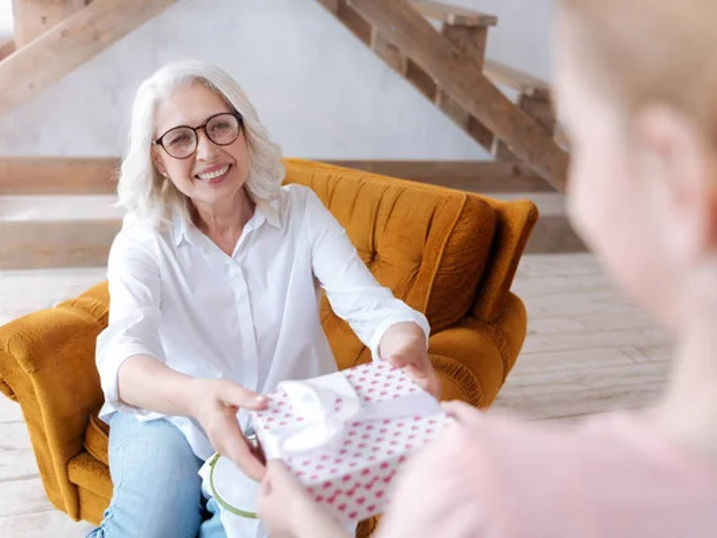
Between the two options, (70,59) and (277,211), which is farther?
(70,59)

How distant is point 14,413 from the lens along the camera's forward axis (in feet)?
7.54

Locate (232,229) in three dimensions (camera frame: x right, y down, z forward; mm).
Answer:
(-268, -84, 1521)

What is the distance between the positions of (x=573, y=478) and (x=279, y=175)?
1221mm

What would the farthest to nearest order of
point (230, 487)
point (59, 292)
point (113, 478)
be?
point (59, 292), point (113, 478), point (230, 487)

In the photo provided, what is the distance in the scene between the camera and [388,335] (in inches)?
54.5

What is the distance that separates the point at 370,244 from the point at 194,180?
58cm

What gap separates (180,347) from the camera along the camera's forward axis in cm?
145

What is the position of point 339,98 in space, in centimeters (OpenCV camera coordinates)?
(-11, -95, 400)

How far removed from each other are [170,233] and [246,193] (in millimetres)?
186

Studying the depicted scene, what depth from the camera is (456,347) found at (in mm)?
1630

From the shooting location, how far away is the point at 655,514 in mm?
407

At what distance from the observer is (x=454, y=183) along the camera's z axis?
425 centimetres

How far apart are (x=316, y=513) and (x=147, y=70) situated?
10.9 feet

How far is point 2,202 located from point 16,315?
0.86 meters

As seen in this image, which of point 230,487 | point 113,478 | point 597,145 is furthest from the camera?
point 113,478

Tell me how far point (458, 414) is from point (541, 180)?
3692mm

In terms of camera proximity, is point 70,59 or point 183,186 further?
point 70,59

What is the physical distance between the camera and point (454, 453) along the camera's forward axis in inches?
18.5

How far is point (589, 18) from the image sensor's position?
1.35ft

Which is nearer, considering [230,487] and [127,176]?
[230,487]

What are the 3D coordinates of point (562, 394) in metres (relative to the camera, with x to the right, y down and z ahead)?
(0.73, 0.45, 2.56)

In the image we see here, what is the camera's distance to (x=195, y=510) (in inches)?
53.9
